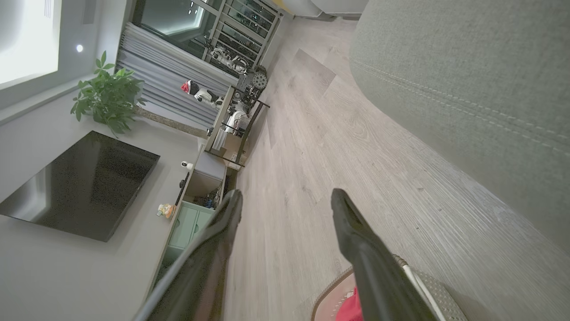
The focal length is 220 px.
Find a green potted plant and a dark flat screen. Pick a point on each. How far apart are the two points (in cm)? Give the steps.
Green potted plant: at (107, 96), depth ~ 311.7 cm
Dark flat screen: at (80, 183), depth ~ 200.0 cm
Gap in the image plane ~ 129.4 cm
Depth gap = 311.7 - 200.0 = 111.7 cm
Straight-line distance = sqrt(gap in the image plane**2 + depth gap**2) = sqrt(129.4**2 + 111.7**2) = 170.9 cm
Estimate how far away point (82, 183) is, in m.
2.008
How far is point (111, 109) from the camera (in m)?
3.024
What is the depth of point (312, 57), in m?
1.787
